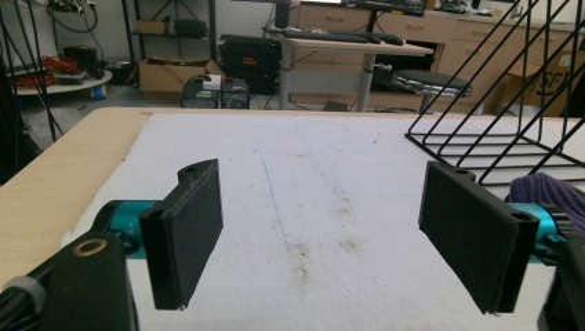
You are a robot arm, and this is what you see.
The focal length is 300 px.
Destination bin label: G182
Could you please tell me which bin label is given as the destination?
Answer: G182
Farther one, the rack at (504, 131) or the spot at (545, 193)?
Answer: the rack
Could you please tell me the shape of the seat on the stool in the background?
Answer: The seat of the stool is round.
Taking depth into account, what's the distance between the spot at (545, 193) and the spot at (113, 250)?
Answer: 304 millimeters
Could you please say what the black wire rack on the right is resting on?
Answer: The black wire rack is on the table with the white covering.
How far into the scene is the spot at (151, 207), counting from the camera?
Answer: 72 millimeters
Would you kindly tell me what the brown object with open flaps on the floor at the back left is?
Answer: A cardboard box.
